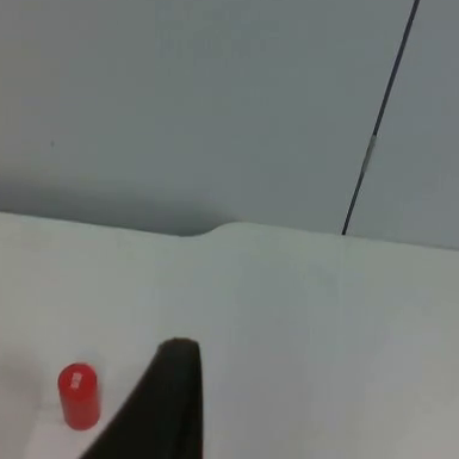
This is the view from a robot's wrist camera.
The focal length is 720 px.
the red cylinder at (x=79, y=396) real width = 1.1 inches
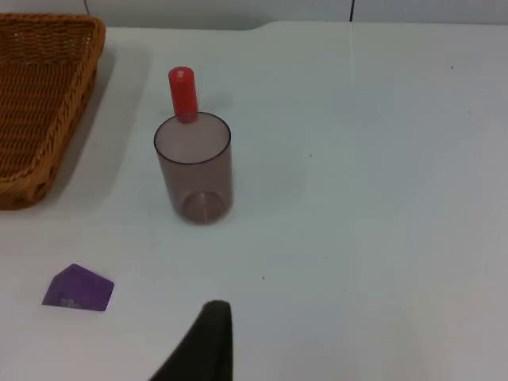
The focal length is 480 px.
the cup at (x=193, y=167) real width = 2.5 inches
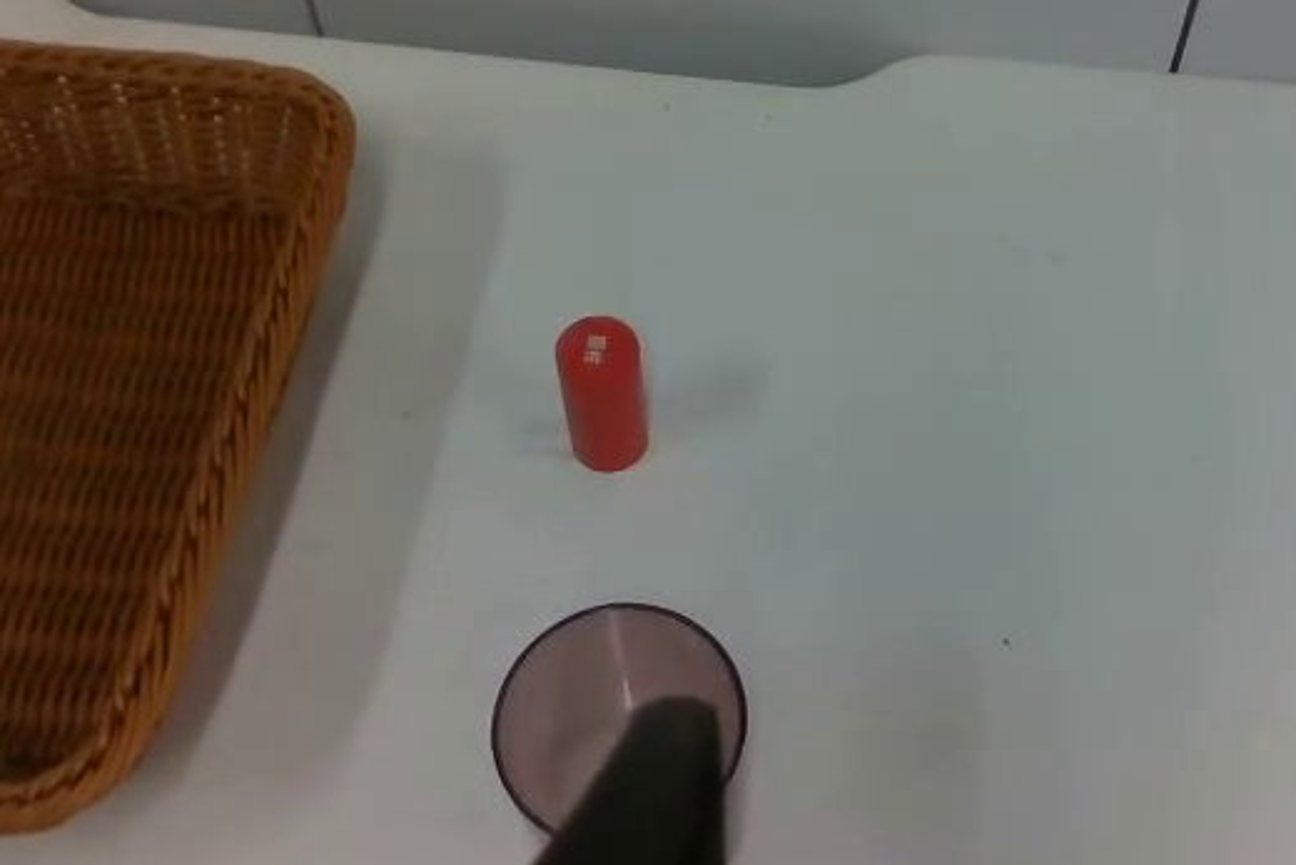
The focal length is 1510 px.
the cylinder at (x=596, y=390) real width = 1.2 inches
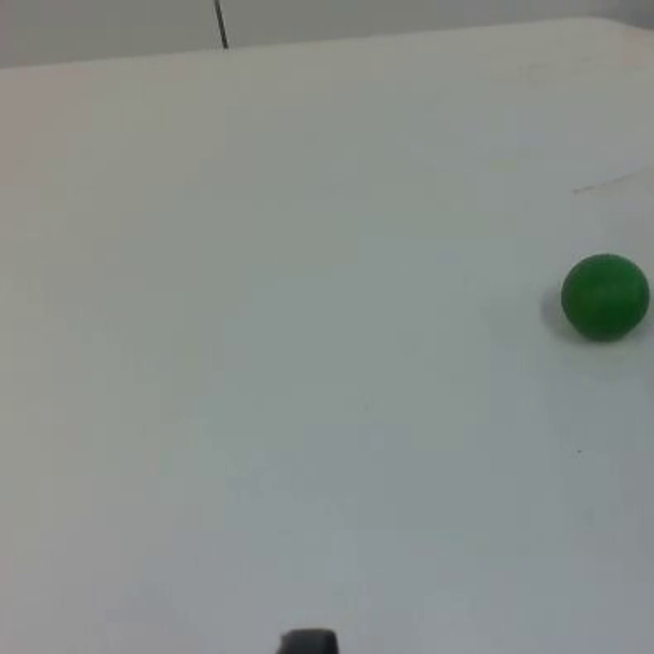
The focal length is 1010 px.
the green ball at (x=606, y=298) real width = 1.7 inches
